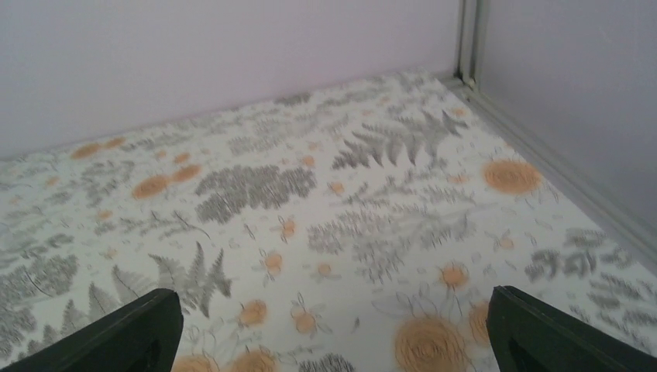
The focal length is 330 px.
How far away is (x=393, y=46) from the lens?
0.48m

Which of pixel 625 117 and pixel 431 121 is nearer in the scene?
pixel 625 117

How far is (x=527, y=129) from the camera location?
377 millimetres

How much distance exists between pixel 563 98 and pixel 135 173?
0.47 meters

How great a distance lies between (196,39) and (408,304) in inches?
16.21

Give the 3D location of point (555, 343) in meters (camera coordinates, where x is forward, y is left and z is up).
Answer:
(0.069, -0.047, -0.032)

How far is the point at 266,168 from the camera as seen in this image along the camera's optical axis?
0.36 meters

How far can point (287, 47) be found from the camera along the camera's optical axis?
454 millimetres

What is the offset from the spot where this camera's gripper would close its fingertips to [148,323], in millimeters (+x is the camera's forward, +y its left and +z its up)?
(-14, 47, 1)

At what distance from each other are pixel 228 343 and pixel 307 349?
53 millimetres

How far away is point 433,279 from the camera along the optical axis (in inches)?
8.77

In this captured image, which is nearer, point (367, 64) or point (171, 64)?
point (171, 64)

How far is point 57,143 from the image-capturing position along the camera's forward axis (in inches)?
19.20

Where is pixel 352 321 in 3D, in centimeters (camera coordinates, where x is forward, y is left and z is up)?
(21.0, -1.4, -8.4)

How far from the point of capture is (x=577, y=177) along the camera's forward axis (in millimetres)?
283

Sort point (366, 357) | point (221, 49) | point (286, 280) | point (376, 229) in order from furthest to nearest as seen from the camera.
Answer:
point (221, 49) → point (376, 229) → point (286, 280) → point (366, 357)

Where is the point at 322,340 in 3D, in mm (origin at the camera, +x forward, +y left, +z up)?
(204, 4, -93)

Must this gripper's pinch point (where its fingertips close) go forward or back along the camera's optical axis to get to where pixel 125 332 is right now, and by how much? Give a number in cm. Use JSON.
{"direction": "back", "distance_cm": 2.2}

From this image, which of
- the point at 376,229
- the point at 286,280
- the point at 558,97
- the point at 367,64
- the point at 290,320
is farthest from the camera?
the point at 367,64

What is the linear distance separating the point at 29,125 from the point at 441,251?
0.57 m

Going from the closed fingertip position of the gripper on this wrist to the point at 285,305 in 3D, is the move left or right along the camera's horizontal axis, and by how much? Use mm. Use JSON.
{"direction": "left", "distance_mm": 32}

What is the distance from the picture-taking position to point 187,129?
18.09 inches

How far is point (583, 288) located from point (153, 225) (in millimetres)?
344

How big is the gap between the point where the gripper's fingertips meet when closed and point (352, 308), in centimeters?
13.0

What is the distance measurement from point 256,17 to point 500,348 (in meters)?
0.45

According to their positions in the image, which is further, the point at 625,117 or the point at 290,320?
the point at 625,117

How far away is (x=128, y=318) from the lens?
0.07 metres
